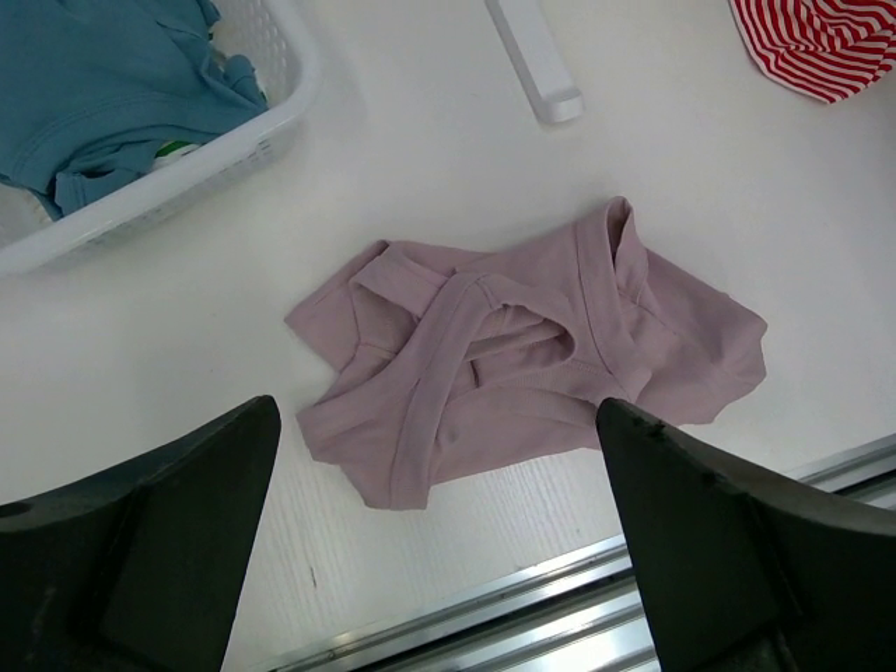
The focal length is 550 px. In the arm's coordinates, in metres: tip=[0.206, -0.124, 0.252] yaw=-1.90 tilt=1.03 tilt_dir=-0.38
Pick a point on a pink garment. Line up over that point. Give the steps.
Pink garment: pixel (532, 349)
Going straight down, the gripper lands at: (418, 421)
Error right in the picture ≈ 0.074 m
Error up in the picture ≈ 0.049 m
Picture right, in the arm's axes = (cos(yaw), sin(yaw)) = (cos(-1.90), sin(-1.90)) = (-0.323, -0.946)
Picture up, in the arm's axes = (-sin(yaw), cos(yaw)) = (0.946, -0.323)
Move = error right · picture right + error up · picture up = 0.074 · (-0.323, -0.946) + 0.049 · (0.946, -0.323) = (0.022, -0.086) m
Target = tip + move = (0.206, -0.124) + (0.022, -0.086) = (0.228, -0.210) m
Distance to move = √(0.022² + (-0.086)²) = 0.089 m
Lined up to begin with (within 0.02 m)? 0.089 ≥ 0.02, so no
